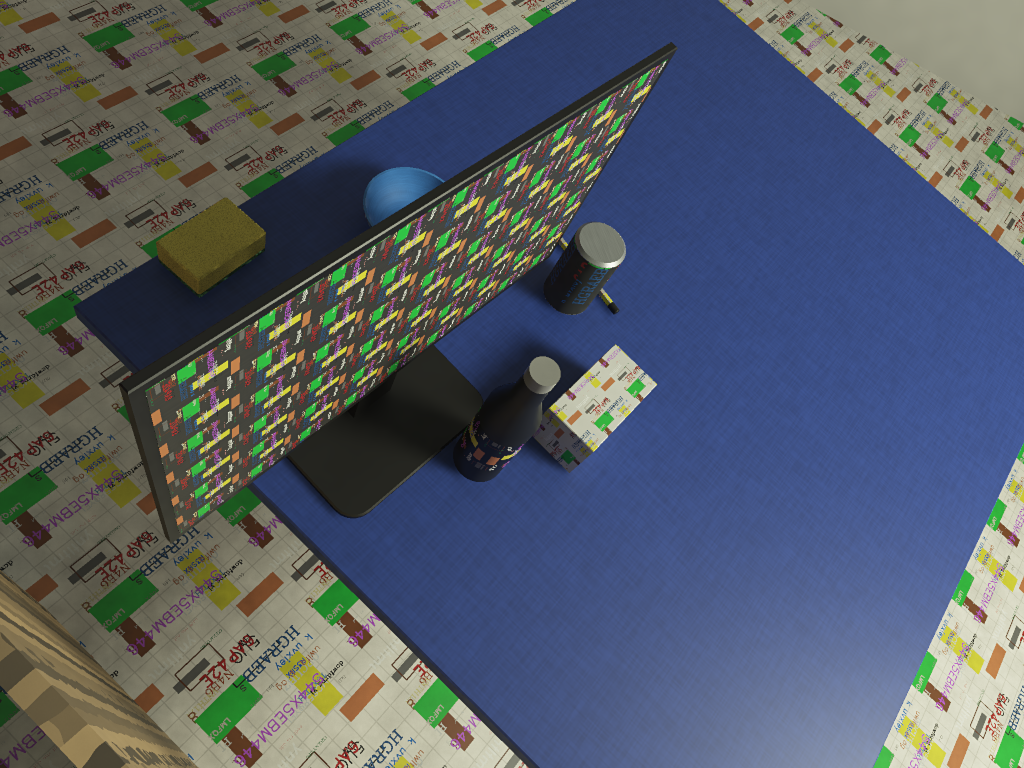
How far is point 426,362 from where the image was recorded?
936 mm

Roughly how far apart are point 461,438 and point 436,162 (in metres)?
0.42

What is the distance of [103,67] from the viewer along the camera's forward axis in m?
2.08

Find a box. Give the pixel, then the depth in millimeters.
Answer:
(593, 408), 902 millimeters

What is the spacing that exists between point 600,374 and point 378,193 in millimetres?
365

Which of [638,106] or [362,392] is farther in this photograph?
[362,392]

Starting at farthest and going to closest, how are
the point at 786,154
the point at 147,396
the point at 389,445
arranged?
the point at 786,154
the point at 389,445
the point at 147,396

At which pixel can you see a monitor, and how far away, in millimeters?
(370, 330), 640 millimeters

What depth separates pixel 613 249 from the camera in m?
0.95

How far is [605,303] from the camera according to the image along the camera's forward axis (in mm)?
1063

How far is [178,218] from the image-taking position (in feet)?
6.43

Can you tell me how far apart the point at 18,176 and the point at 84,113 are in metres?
0.24

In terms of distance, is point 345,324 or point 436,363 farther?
point 436,363

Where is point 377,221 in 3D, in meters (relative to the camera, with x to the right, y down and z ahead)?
(-0.170, -0.205, 1.000)

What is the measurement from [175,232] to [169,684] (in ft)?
3.41

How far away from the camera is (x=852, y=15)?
10.464 feet

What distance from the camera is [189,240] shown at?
0.88 metres

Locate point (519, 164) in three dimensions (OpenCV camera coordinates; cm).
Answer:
(0.6, -16.5, 59.7)

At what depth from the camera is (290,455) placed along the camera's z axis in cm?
84.0
